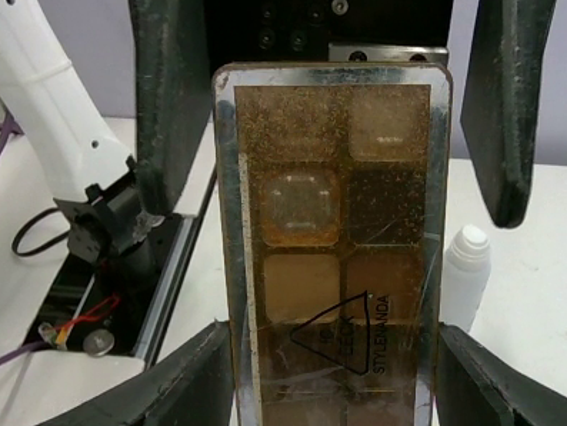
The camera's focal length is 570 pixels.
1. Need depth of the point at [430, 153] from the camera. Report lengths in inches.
4.9
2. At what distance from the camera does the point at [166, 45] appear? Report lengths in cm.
12.6
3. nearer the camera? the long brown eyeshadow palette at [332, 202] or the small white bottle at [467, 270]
long brown eyeshadow palette
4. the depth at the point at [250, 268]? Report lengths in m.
0.134
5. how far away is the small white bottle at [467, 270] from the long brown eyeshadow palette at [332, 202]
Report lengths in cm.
35.3
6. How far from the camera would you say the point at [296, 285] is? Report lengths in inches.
5.3
